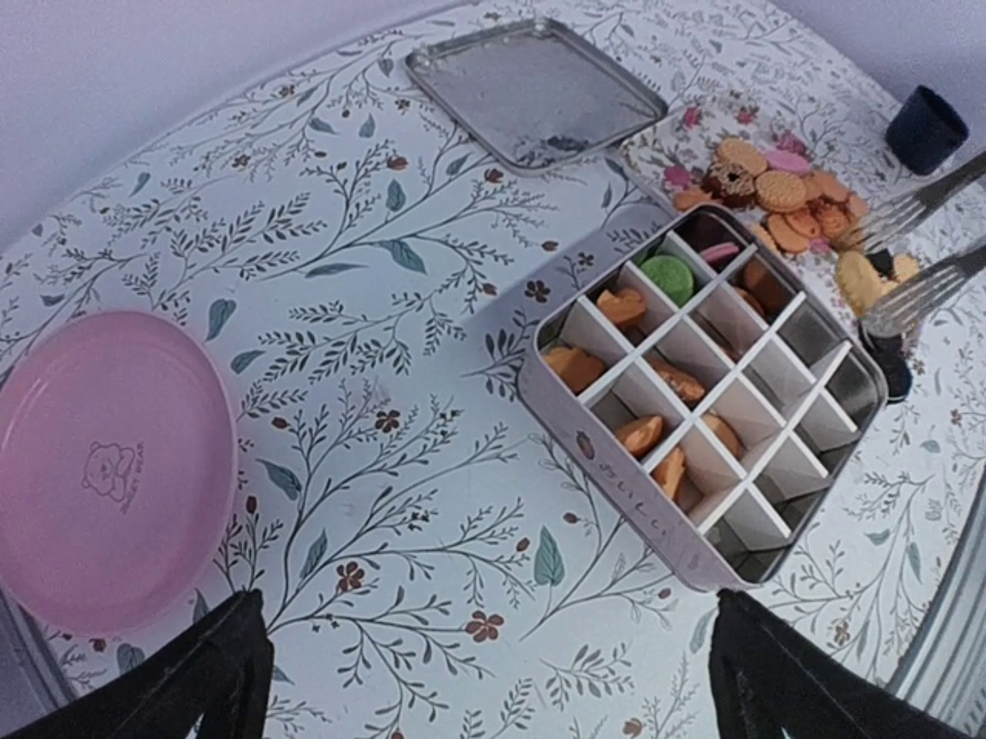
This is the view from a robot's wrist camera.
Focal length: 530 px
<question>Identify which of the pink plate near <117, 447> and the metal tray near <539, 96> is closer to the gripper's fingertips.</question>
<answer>pink plate</answer>
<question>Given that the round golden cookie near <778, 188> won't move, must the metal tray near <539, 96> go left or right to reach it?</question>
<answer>right</answer>
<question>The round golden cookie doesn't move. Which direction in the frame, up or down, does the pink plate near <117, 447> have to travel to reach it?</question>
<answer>up</answer>
